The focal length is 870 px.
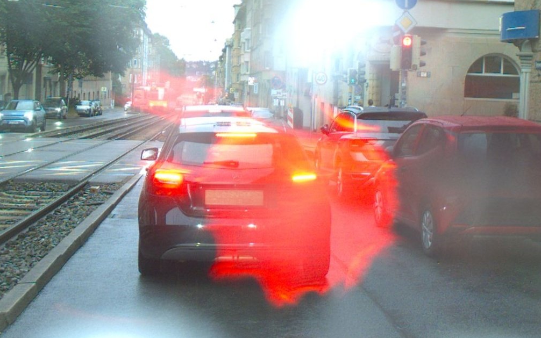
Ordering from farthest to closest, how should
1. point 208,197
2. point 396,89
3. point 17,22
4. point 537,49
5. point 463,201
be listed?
point 17,22 > point 396,89 > point 537,49 > point 463,201 > point 208,197

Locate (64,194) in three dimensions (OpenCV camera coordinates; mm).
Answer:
(-3797, 445, 15948)

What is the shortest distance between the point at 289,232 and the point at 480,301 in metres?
2.66

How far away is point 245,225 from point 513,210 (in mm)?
3136

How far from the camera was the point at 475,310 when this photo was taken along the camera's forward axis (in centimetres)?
917

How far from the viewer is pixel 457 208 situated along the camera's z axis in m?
9.11

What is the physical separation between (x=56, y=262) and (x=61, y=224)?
3.17 metres

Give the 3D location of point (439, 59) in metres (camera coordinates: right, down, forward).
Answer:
(6.69, -4.16, 34.60)

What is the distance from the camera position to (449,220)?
912cm

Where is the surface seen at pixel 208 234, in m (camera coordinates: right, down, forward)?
(-0.54, 0.53, 7.54)

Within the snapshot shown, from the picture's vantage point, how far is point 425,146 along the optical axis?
33.0 feet

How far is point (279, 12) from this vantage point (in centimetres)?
7241

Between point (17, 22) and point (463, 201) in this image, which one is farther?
point (17, 22)

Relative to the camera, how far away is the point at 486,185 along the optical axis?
30.2 ft

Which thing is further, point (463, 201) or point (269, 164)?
point (463, 201)

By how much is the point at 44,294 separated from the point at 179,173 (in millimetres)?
1487

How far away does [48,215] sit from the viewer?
12.3m

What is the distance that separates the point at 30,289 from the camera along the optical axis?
22.5ft

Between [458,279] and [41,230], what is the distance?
515 cm

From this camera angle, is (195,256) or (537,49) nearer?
(195,256)

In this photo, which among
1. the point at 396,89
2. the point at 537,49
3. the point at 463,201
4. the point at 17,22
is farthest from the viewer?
the point at 17,22

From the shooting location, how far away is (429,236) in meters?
9.52

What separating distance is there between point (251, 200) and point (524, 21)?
1250 cm
